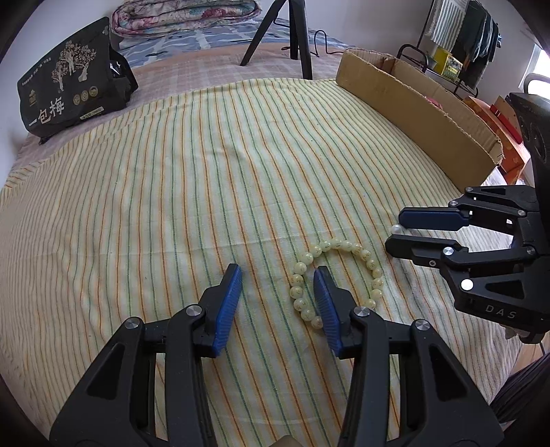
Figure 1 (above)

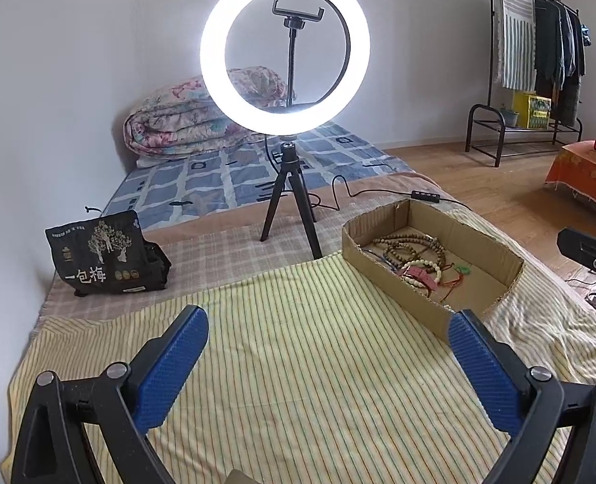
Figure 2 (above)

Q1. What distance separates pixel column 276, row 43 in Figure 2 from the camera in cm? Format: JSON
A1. {"result_cm": 138.6}

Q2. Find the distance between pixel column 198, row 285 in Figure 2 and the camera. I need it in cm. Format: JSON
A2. {"result_cm": 47.5}

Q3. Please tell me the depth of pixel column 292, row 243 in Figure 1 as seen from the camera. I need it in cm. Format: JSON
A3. {"result_cm": 13.3}

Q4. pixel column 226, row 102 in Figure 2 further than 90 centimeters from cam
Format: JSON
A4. {"result": false}

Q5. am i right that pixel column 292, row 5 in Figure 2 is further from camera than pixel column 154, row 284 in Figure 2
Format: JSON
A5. {"result": false}

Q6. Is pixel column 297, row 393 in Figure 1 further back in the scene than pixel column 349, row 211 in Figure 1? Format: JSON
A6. {"result": false}

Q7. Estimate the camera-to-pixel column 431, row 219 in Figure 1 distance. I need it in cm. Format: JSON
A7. {"result_cm": 13.0}

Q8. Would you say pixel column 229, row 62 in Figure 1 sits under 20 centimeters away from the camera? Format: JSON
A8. {"result": false}

